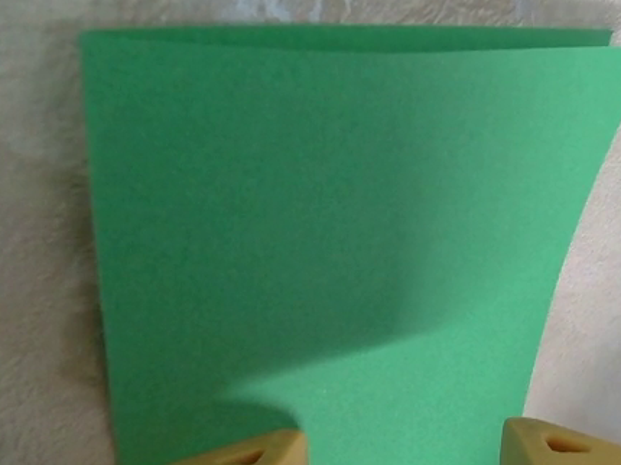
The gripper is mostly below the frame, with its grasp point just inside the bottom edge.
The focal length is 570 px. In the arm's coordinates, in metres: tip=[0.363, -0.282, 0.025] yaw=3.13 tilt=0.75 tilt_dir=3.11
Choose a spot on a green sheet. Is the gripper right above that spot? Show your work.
Green sheet: pixel (341, 228)
Where the gripper would land: (357, 411)
Error right in the picture ≈ -0.002 m
Error up in the picture ≈ 0.037 m
Picture right, in the arm's axes = (cos(yaw), sin(yaw)) = (cos(3.13), sin(3.13)) = (-1.000, 0.012)
Picture up, in the arm's axes = (-sin(yaw), cos(yaw)) = (-0.012, -1.000)
Move = error right × picture right + error up × picture up = -0.002 × (-1.000, 0.012) + 0.037 × (-0.012, -1.000) = (0.002, -0.037) m
New position = tip + move = (0.363, -0.282) + (0.002, -0.037) = (0.365, -0.319) m
Length of the move = √(0.002² + (-0.037)²) = 0.037 m
Lined up (within 0.02 m)? 0.037 ≥ 0.02, so no
